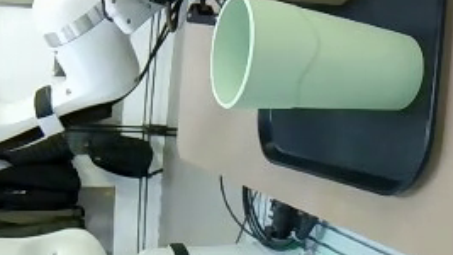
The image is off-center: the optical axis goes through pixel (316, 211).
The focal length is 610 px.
Q1. pos of the cup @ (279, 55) relative to cam, x forward, y left, z up, in inches
A1. (16.5, 1.1, 4.5)

